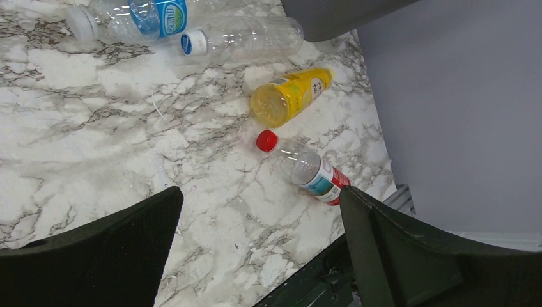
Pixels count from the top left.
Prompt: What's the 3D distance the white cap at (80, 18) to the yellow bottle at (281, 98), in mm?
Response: roughly 246 millimeters

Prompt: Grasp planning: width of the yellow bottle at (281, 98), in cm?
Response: roughly 5.9 centimeters

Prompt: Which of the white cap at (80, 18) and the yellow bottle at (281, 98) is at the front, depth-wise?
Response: the white cap

